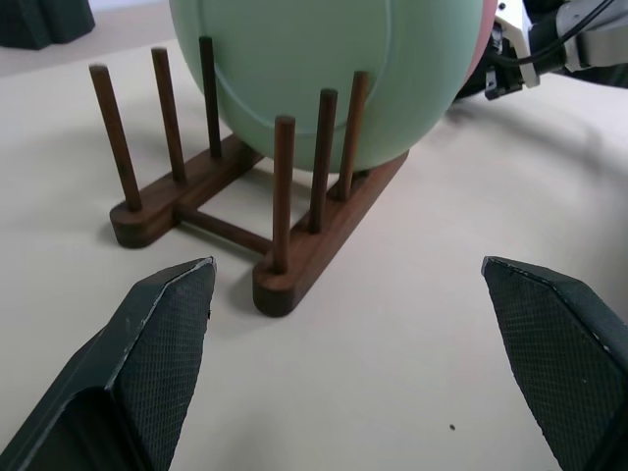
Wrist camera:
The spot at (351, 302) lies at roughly 20.2 cm from the camera.
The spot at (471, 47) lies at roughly 18.8 cm from the camera.
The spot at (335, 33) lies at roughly 19.5 cm from the camera.
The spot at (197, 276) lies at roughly 9.0 cm from the camera.
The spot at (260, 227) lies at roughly 24.7 cm from the camera.
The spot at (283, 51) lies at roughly 21.4 cm from the camera.
